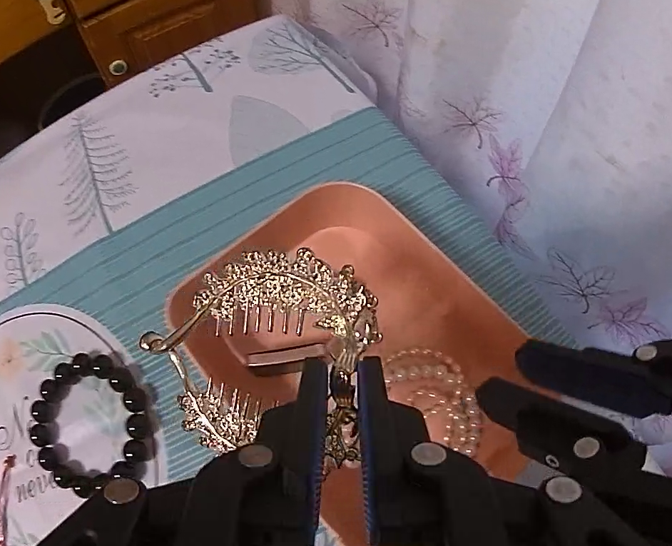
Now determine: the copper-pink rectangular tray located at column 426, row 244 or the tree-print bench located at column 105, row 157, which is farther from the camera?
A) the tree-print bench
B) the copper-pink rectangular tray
A
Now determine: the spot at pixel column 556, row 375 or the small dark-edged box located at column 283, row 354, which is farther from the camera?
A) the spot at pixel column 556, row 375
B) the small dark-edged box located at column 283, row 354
B
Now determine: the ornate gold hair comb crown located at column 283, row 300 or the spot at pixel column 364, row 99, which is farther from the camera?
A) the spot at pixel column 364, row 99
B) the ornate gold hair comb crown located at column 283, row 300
A
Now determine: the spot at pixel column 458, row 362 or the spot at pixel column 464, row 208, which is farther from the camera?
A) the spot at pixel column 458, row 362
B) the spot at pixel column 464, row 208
B
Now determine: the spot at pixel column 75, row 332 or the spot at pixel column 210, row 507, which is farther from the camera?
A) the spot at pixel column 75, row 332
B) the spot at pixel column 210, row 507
A
